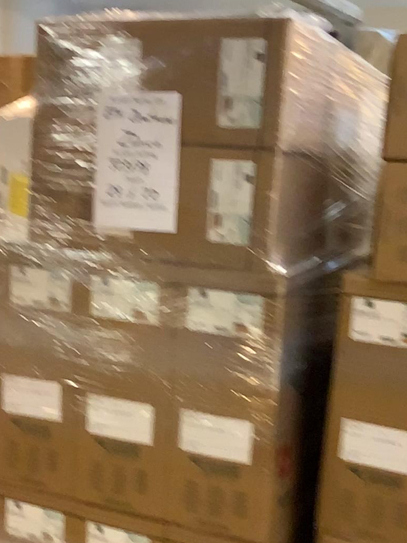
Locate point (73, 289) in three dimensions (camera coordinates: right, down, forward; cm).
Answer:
(-31, 4, 199)

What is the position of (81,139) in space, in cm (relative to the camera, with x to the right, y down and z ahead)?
(-28, -30, 194)

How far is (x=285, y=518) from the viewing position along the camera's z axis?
2.12 m

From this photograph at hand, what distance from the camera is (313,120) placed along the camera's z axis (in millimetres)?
2024

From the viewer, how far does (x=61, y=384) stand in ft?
6.65

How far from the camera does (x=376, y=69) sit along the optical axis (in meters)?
1.82

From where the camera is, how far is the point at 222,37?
1.79 metres

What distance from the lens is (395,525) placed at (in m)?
1.87

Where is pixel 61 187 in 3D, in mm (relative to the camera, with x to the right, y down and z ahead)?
(-332, -195, 1973)

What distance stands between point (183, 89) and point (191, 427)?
752 mm

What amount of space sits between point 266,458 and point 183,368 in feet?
0.91

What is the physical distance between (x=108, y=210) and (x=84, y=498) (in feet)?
2.34

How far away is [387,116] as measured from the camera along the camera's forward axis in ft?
5.89

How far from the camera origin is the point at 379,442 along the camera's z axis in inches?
73.7

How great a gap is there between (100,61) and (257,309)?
0.65 meters

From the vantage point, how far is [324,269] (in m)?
2.05
